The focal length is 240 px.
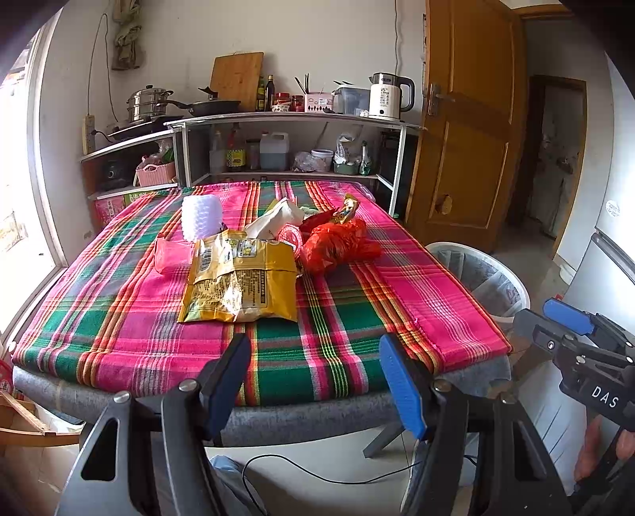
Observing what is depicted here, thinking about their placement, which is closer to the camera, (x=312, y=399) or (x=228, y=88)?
(x=312, y=399)

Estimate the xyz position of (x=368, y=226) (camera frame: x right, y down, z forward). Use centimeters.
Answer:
(9.2, -8.0, 40.1)

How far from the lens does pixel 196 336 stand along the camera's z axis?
0.188 m

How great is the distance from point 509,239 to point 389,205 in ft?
5.260

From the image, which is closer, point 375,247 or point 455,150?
point 375,247

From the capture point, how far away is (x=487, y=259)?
438mm

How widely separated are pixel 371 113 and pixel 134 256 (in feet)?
3.494

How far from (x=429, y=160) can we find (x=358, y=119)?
1.467 feet

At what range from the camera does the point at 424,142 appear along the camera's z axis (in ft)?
3.286

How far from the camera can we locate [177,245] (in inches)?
10.28

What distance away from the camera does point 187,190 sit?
0.543 metres

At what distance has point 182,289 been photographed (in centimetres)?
23.9

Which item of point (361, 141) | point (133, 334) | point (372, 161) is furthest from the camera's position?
point (372, 161)

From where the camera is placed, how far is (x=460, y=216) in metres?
1.251

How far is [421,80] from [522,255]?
1.603m

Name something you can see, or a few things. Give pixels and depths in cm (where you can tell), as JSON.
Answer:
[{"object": "white foam net", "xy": [200, 216]}, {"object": "white paper wrapper", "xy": [278, 218], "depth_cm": 29.9}, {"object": "brown snack wrapper", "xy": [345, 210], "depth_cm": 35.8}, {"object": "pink cup", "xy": [170, 254], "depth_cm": 25.7}, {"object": "plaid tablecloth", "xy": [119, 317], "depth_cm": 19.0}, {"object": "cable", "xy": [349, 483]}]

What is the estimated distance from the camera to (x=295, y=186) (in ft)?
1.889

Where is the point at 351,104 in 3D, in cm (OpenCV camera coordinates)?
(19.1, -86.1, 101.9)
